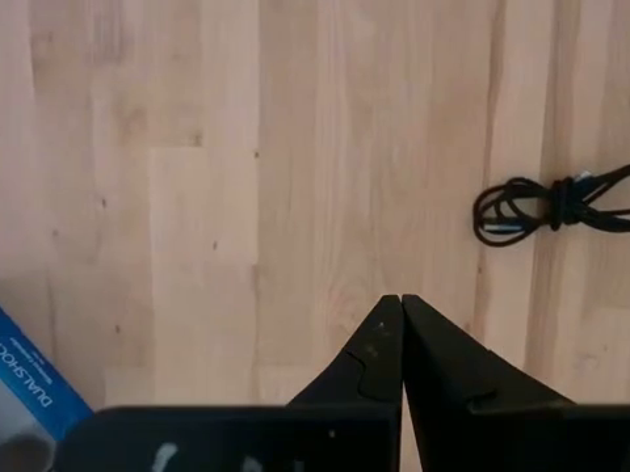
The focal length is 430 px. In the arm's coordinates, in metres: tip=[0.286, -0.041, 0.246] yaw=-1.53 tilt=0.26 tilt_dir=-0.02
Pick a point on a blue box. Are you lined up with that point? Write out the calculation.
Blue box: pixel (11, 407)
Going straight down, the gripper lands at: (369, 237)
Gap right in the picture ≈ -0.260 m
Gap up in the picture ≈ -0.118 m
Picture right, in the arm's axes = (cos(yaw), sin(yaw)) = (cos(-1.53), sin(-1.53)) = (0.041, -0.999)
Picture up, in the arm's axes = (-sin(yaw), cos(yaw)) = (0.999, 0.041)
Move = gap right × picture right + gap up × picture up = -0.260 × (0.041, -0.999) + (-0.118) × (0.999, 0.041) = (-0.129, 0.255) m
New position = tip + move = (0.286, -0.041) + (-0.129, 0.255) = (0.157, 0.214) m
Distance to move = √((-0.129)² + 0.255²) = 0.286 m
Lined up (within 0.02 m)? 0.286 ≥ 0.02, so no
